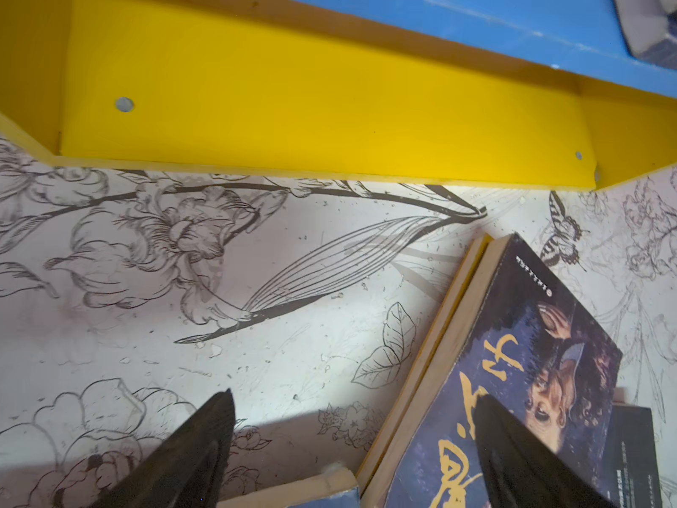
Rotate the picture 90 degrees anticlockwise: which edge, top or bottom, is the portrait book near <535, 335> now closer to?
Top
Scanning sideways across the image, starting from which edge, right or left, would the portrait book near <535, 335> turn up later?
Left
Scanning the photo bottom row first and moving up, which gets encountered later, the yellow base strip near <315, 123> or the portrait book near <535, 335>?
The yellow base strip
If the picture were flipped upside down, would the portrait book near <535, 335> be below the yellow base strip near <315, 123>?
No
